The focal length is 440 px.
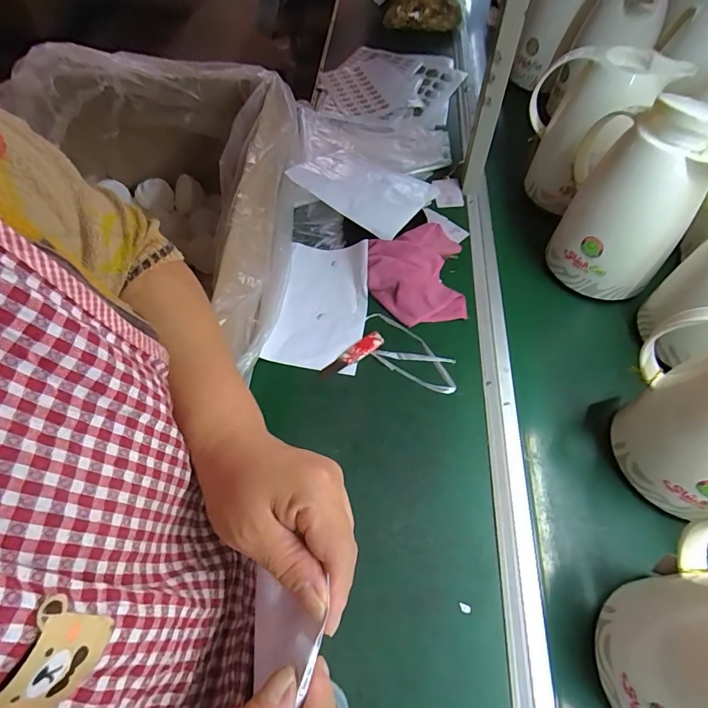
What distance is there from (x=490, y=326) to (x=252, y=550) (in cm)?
52.6

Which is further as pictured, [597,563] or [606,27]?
[606,27]

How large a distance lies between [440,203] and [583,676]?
0.720 metres

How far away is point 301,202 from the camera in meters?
0.798

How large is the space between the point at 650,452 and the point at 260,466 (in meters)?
0.468

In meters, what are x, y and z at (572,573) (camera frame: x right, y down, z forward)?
(0.246, 0.247, 0.494)

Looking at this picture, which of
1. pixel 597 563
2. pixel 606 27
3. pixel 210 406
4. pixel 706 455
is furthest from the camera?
pixel 606 27

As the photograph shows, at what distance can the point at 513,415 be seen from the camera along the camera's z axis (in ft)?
1.932

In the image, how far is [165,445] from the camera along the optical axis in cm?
23.3

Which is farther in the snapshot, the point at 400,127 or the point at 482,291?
the point at 400,127

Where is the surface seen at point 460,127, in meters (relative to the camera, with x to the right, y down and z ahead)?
(0.234, -0.498, 0.966)

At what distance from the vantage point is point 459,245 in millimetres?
763

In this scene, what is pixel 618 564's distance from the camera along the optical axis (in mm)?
497

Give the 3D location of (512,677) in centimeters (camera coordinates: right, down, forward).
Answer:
(15.7, 32.1, 43.6)

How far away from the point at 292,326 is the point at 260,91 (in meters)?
0.455

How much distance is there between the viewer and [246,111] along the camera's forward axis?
78.6 cm

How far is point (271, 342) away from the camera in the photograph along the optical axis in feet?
2.138

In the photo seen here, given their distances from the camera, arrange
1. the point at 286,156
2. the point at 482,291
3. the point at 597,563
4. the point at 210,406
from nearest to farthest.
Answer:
the point at 210,406, the point at 597,563, the point at 482,291, the point at 286,156

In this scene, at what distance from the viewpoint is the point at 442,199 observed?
82.5 centimetres

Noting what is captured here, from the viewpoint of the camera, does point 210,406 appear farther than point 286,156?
No

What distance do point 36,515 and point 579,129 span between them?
33.68 inches

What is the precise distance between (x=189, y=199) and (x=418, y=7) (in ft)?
2.710

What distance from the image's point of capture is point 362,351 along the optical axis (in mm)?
640
